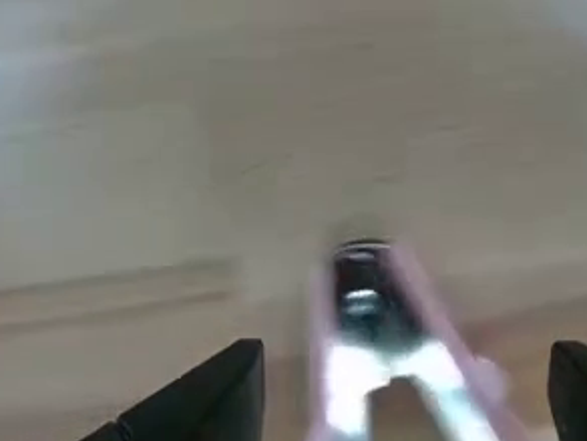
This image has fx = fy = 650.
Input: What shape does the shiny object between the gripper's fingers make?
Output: It looks like an upside-down V, with two arms spreading from a narrow top.
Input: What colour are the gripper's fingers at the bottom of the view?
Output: Black
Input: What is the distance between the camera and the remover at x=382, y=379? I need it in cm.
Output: 13.9 cm
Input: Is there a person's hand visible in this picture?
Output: No, none is visible.
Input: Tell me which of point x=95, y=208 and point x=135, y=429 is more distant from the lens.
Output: Point x=95, y=208
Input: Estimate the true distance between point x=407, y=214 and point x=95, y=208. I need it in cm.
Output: 6.0 cm
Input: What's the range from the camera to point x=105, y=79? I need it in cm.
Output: 11.9 cm
